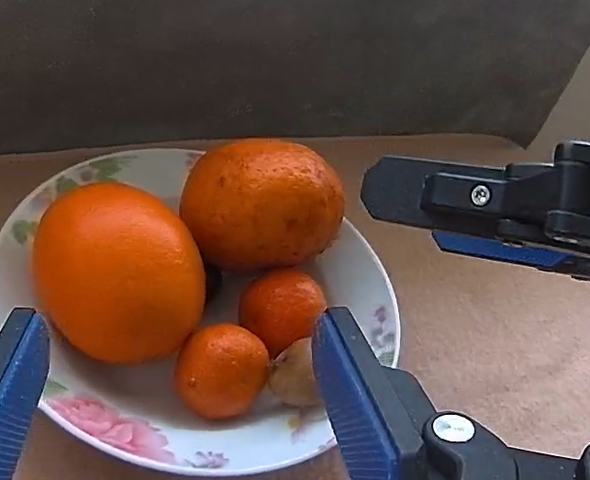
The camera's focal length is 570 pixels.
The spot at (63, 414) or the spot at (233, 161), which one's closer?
the spot at (63, 414)
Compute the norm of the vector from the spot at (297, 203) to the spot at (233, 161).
3 centimetres
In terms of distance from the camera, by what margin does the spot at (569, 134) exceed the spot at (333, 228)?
30 centimetres
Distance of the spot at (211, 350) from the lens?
21 centimetres
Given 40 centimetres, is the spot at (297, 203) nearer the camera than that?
yes
